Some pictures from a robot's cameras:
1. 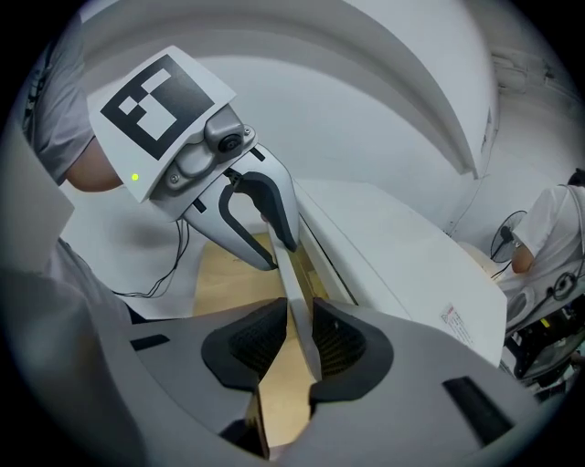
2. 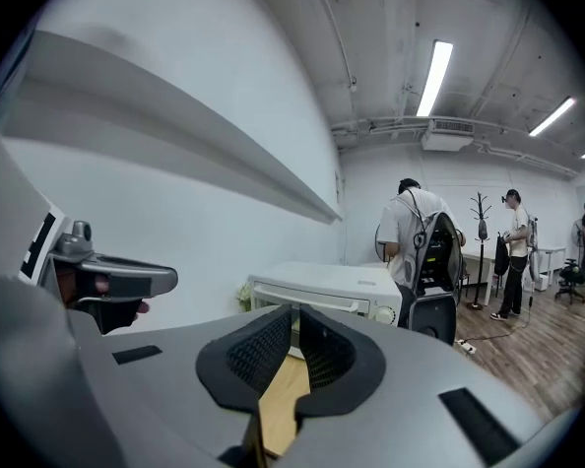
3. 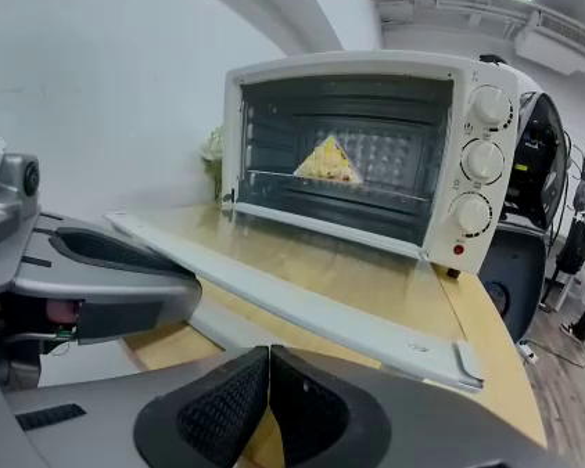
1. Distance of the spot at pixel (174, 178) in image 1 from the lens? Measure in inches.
2.9 in
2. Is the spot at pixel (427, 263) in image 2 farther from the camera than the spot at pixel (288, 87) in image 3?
yes
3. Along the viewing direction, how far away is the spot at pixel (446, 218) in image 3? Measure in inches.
8.9 in
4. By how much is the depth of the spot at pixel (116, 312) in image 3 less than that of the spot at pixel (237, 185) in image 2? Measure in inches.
22.0 in
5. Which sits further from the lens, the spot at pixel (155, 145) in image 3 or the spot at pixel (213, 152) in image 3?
the spot at pixel (213, 152) in image 3
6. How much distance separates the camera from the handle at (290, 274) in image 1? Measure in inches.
5.1 in
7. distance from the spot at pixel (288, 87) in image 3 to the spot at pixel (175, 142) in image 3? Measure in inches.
11.4 in
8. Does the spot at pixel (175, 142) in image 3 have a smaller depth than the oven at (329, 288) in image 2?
no
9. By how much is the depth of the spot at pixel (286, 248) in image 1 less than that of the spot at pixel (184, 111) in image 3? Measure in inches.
10.7 in
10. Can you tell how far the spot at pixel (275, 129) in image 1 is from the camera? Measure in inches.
13.7 in
